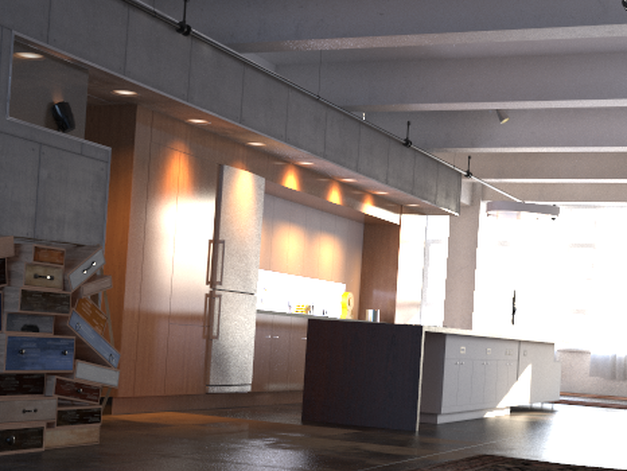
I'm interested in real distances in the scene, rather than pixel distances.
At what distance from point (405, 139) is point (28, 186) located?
25.1 ft

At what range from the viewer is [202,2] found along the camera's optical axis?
1140cm

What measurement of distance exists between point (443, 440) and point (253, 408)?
307 cm

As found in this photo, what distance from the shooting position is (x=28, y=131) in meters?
8.26

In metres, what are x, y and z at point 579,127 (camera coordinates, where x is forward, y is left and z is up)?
(15.72, -3.45, 1.40)

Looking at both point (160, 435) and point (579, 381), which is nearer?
point (160, 435)

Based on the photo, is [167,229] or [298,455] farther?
[167,229]

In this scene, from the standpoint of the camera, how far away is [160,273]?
1086 centimetres

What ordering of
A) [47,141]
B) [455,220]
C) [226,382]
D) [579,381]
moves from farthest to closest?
[579,381], [455,220], [226,382], [47,141]

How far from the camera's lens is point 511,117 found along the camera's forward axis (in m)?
16.1

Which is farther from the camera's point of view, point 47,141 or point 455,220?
point 455,220

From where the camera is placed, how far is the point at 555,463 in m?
8.34

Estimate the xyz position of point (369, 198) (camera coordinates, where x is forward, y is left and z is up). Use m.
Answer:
(15.69, -0.73, 0.48)

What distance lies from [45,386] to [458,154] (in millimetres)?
12869

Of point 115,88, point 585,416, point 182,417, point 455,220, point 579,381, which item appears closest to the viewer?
point 115,88

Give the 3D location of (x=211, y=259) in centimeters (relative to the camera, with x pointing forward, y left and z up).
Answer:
(1176, 101, -24)

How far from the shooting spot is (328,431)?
10042mm

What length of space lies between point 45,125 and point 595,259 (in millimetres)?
17188

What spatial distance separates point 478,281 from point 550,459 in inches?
525

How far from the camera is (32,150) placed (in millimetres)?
8300

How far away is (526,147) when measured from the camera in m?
16.0

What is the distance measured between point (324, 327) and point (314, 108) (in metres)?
2.71

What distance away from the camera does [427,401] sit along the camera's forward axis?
467 inches
